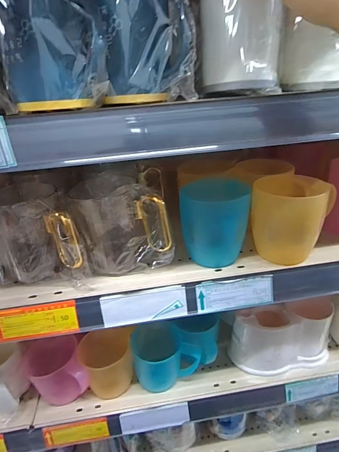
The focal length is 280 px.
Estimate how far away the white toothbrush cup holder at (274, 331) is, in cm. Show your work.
Edge pixels: (228, 347), (329, 328)
True size ≈ 18.2 cm
Size in the image = √((329 - 228)² + (347 - 328)²) = 103 px
Distance = focal length × true size / size in the image = 280 × 18.2 / 103 = 49.5 cm
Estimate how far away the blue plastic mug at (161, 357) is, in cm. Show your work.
Edge pixels: (162, 321), (162, 392)
True size ≈ 12.4 cm
Size in the image = 392 - 321 = 71 px
Distance = focal length × true size / size in the image = 280 × 12.4 / 71 = 48.9 cm
